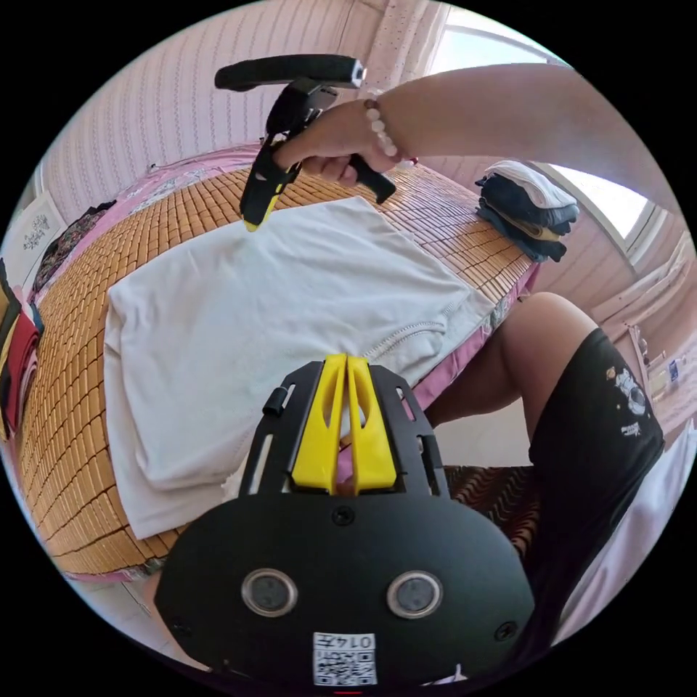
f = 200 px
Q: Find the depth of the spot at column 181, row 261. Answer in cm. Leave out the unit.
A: 19.7
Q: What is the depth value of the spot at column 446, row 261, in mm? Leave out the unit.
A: 303
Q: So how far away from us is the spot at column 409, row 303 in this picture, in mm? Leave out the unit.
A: 233
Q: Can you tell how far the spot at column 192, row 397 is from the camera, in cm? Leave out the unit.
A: 14.1
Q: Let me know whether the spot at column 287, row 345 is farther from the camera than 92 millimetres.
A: Yes.
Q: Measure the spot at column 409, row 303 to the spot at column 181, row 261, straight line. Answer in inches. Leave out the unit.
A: 11.9
